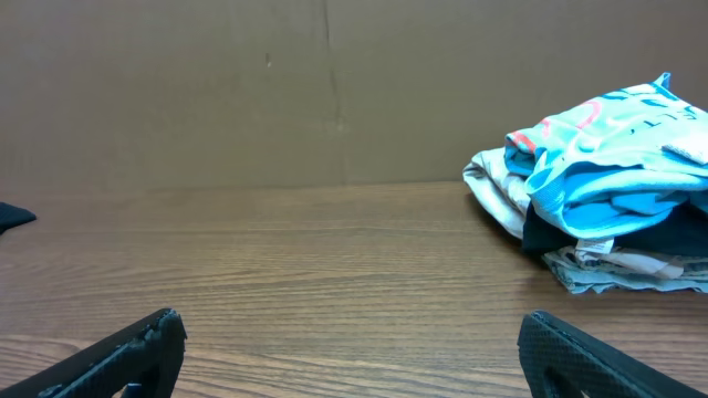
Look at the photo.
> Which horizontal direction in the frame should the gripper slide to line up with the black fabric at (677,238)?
Right
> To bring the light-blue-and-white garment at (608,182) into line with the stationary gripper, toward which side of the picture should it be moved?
Left
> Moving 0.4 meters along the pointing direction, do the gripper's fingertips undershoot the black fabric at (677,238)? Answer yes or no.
No
